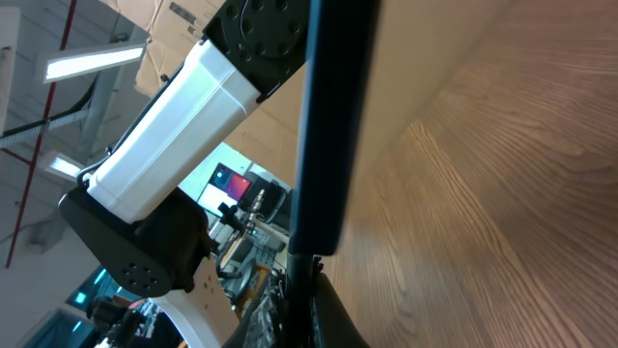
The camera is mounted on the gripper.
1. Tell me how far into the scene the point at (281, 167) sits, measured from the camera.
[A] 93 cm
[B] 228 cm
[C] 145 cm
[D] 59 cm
A
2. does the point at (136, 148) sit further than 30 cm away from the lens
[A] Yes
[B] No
B
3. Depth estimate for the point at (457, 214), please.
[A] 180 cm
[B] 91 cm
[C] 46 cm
C
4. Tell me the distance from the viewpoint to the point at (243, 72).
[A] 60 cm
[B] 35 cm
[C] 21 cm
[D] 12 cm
C
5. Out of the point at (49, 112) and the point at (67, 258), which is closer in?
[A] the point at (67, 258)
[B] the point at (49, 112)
B
